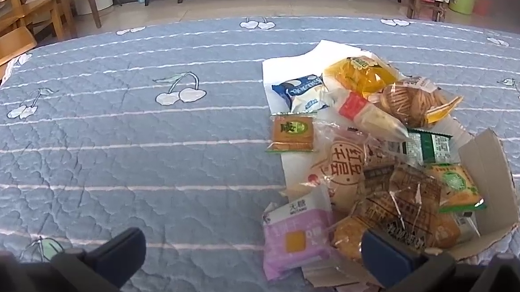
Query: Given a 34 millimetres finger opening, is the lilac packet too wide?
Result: yes
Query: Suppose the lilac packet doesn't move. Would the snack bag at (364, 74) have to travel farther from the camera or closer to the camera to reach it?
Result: closer
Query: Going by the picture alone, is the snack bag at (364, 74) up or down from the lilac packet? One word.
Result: up
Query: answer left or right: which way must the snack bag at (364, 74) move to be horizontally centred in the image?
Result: left
